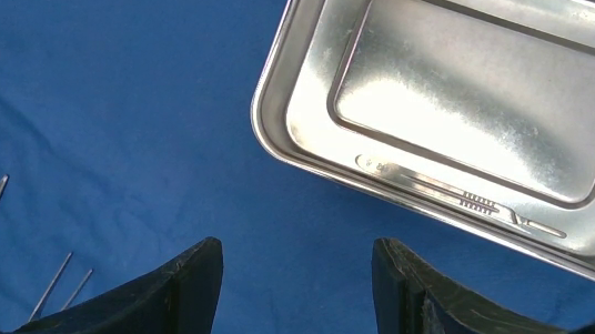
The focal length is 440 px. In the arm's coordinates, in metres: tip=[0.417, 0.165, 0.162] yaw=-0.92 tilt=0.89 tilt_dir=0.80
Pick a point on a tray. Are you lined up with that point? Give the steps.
Tray: at (472, 74)
Spot straight below the gripper: (341, 221)
Error right in the image: about 0.082 m
Error up in the image: about 0.091 m
Image right, in the arm's axes = (cos(yaw), sin(yaw)) = (cos(-0.92), sin(-0.92)) = (0.606, -0.796)
Image up, in the arm's axes = (-sin(yaw), cos(yaw)) = (0.796, 0.606)
Move = error right * image right + error up * image up = 0.082 * (0.606, -0.796) + 0.091 * (0.796, 0.606) = (0.122, -0.010) m
Goal = tip + move = (0.417, 0.165) + (0.122, -0.010) = (0.539, 0.155) m
Distance to move = sqrt(0.122^2 + (-0.010)^2) = 0.122 m
Lined up (within 0.02 m)? 0.122 >= 0.02, so no
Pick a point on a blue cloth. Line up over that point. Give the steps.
Blue cloth: at (117, 41)
Spot straight below the gripper: (341, 221)
Error right in the image: about -0.157 m
Error up in the image: about 0.124 m
Image right, in the arm's axes = (cos(yaw), sin(yaw)) = (cos(-0.92), sin(-0.92)) = (0.606, -0.796)
Image up, in the arm's axes = (-sin(yaw), cos(yaw)) = (0.796, 0.606)
Move = error right * image right + error up * image up = -0.157 * (0.606, -0.796) + 0.124 * (0.796, 0.606) = (0.004, 0.200) m
Goal = tip + move = (0.417, 0.165) + (0.004, 0.200) = (0.421, 0.365) m
Distance to move = sqrt(0.004^2 + 0.200^2) = 0.200 m
Lined up before the move (within 0.02 m)? 0.200 >= 0.02, so no
